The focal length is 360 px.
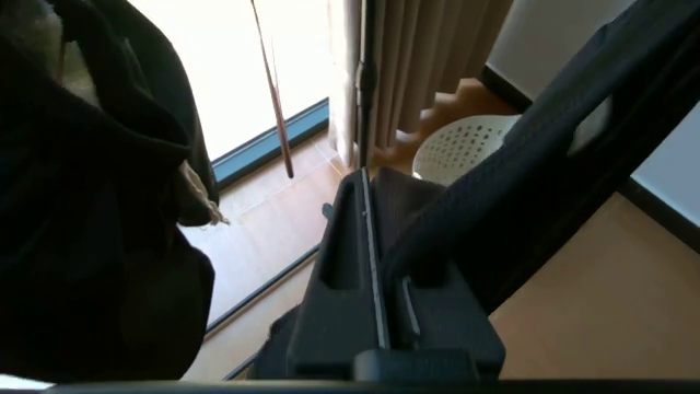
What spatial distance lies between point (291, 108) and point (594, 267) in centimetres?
127.6

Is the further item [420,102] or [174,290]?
[420,102]

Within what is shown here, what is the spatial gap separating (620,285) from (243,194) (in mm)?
1399

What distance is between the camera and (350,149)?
4.403ft

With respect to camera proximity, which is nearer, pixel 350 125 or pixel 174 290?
pixel 174 290

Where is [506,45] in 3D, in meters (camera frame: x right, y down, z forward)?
(0.671, -0.631, 1.489)

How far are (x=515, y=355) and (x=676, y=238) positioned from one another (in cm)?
79.4

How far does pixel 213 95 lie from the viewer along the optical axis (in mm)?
1192

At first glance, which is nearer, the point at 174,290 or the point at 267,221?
the point at 174,290

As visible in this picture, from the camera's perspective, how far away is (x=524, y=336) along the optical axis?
1.16m

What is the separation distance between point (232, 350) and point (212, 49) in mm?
936

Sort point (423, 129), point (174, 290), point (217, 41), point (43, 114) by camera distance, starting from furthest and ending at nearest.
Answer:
point (423, 129) → point (217, 41) → point (174, 290) → point (43, 114)

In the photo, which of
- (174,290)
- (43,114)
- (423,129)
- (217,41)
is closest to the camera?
(43,114)

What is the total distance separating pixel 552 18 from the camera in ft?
4.21

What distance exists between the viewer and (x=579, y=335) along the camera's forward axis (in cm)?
115.9

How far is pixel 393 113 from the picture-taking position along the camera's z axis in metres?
1.31

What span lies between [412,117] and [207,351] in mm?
1099

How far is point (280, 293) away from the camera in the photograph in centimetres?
121.6

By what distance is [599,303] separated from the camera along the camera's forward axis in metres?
1.21

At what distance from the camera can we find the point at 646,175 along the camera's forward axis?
1.29 m

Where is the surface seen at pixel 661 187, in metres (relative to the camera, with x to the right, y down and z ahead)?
(1.135, -0.031, 1.279)

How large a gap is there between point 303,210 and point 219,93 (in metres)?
0.50

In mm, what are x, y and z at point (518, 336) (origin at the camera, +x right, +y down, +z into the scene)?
(563, 457, 1159)
